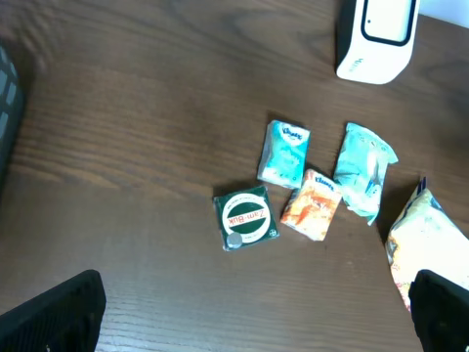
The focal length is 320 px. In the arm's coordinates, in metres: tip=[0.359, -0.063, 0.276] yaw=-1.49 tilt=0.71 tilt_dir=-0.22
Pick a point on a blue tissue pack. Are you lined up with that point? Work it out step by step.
Blue tissue pack: pixel (283, 157)
Spot straight below the gripper: (193, 258)
Error right in the picture ≈ 0.098 m
Error up in the picture ≈ 0.115 m
Picture right, in the arm's axes = (cos(yaw), sin(yaw)) = (cos(-1.49), sin(-1.49)) = (0.081, -0.997)
Picture up, in the arm's axes = (-sin(yaw), cos(yaw)) = (0.997, 0.081)
Move = error right × picture right + error up × picture up = 0.098 × (0.081, -0.997) + 0.115 × (0.997, 0.081) = (0.123, -0.088) m
Goal = tip + move = (0.359, -0.063) + (0.123, -0.088) = (0.482, -0.151) m
Distance to move = √(0.123² + (-0.088)²) = 0.151 m
Lined up (within 0.02 m)? 0.151 ≥ 0.02, so no
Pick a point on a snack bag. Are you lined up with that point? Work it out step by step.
Snack bag: pixel (314, 201)
Spot straight below the gripper: (193, 258)
Error right in the picture ≈ 0.137 m
Error up in the picture ≈ 0.066 m
Picture right, in the arm's axes = (cos(yaw), sin(yaw)) = (cos(-1.49), sin(-1.49)) = (0.081, -0.997)
Picture up, in the arm's axes = (-sin(yaw), cos(yaw)) = (0.997, 0.081)
Move = error right × picture right + error up × picture up = 0.137 × (0.081, -0.997) + 0.066 × (0.997, 0.081) = (0.077, -0.131) m
Goal = tip + move = (0.359, -0.063) + (0.077, -0.131) = (0.436, -0.194) m
Distance to move = √(0.077² + (-0.131)²) = 0.152 m
Lined up (within 0.02 m)? 0.152 ≥ 0.02, so no
